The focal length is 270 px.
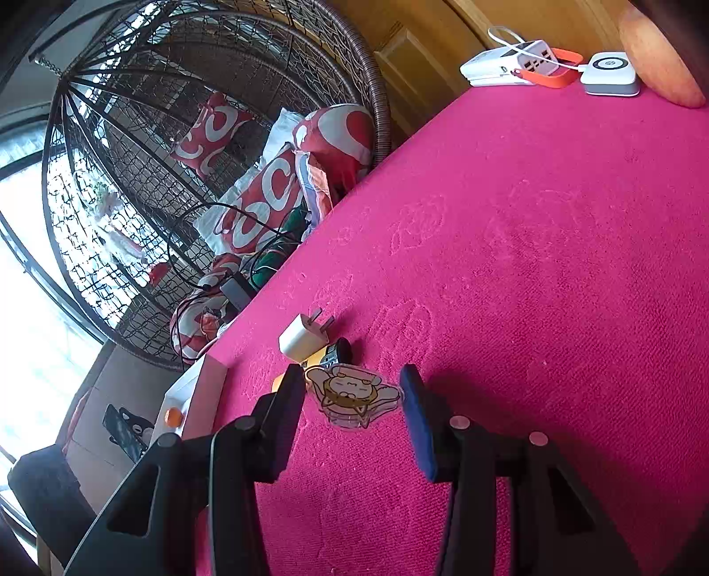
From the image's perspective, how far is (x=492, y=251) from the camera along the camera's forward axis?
0.134 metres

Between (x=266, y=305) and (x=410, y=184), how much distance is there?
25.6cm

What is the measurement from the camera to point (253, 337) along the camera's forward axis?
1.137 ft

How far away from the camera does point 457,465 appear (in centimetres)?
6.3

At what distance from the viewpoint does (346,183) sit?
367 mm

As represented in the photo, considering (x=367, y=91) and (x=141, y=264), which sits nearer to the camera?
(x=367, y=91)

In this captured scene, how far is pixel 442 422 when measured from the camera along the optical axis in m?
0.078

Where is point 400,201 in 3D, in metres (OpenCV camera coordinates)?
(0.046, -0.094, 0.248)

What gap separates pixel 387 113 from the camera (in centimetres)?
33.4

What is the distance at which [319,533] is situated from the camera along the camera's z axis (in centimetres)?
10.6

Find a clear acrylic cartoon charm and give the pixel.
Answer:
[352, 394]

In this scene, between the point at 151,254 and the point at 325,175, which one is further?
the point at 151,254

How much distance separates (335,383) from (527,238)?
12.1 centimetres

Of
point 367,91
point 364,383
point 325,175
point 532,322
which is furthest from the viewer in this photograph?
point 367,91

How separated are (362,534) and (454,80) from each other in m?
0.628

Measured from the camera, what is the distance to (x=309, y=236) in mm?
400

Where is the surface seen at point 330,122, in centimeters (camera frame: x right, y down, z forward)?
(-3.2, -26.5, 34.5)

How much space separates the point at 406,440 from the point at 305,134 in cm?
42.2
